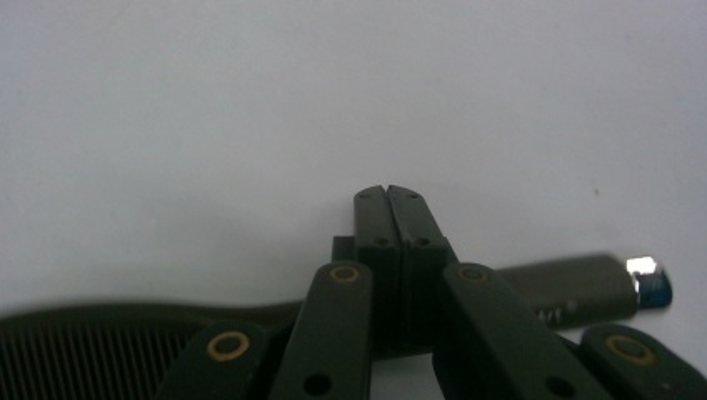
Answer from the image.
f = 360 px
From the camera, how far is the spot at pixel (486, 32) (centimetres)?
12.2 centimetres
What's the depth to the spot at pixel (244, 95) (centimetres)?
12.2 centimetres
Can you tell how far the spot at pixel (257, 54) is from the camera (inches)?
4.9 inches
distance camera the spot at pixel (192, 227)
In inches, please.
4.5 inches
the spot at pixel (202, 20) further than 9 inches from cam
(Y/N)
N
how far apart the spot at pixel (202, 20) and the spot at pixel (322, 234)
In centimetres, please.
8.7 centimetres
